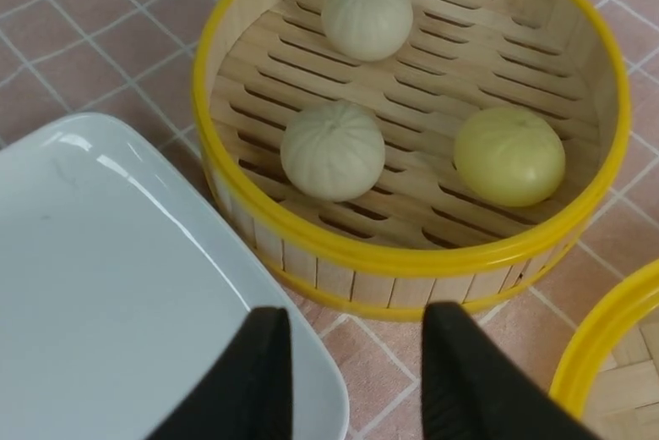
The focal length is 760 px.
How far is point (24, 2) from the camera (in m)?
0.510
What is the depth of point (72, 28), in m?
0.498
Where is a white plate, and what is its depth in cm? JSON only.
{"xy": [14, 324], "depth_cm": 38.2}
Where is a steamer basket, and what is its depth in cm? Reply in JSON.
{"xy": [394, 250], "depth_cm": 34.2}
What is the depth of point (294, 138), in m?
0.378
